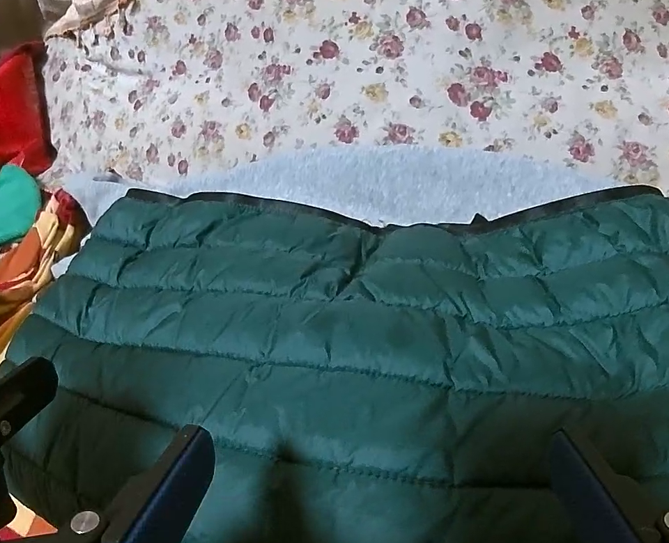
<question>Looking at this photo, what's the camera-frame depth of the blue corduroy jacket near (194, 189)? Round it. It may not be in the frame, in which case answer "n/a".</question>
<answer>n/a</answer>
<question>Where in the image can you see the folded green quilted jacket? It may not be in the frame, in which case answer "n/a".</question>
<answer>(391, 376)</answer>
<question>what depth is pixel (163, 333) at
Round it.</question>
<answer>21 centimeters.</answer>
